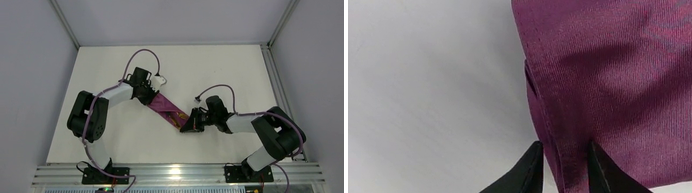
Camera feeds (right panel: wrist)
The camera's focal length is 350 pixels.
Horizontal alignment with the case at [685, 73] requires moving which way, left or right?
The side of the gripper that the case at [685, 73] is on is the right.

